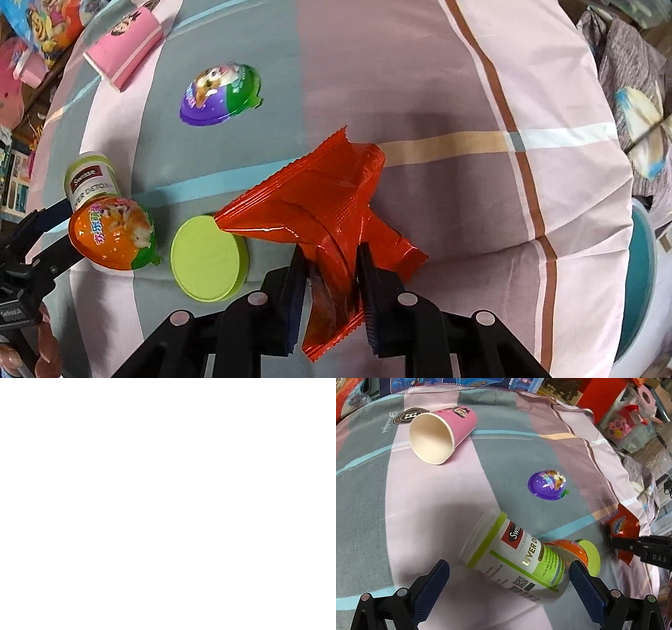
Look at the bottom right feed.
In the real world, how wide is the white-and-green supplement bottle at column 519, row 555 (metres)?
0.045 meters
How far off is the purple toy egg at column 548, row 482 from whoever took this picture (metres)?
0.192 meters
In the actual world, the tipped pink paper cup at column 439, row 434 is how far from the white-and-green supplement bottle at column 519, row 555 (metres)?
0.187 meters
